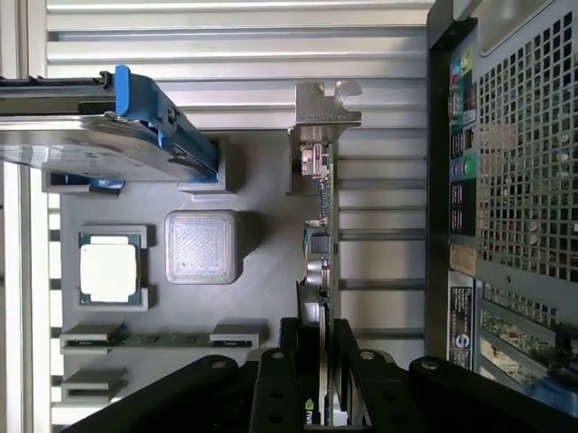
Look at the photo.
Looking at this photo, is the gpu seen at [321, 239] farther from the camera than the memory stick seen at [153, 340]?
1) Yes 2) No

2) No

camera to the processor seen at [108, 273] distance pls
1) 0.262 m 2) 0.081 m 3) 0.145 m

1) 0.262 m

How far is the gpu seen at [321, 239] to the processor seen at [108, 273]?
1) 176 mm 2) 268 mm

1) 176 mm

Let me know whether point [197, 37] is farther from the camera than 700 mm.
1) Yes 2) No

2) No

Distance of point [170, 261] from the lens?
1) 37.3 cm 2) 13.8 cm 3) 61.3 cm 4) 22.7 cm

2) 13.8 cm

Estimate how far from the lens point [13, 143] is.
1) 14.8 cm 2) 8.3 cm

1) 14.8 cm

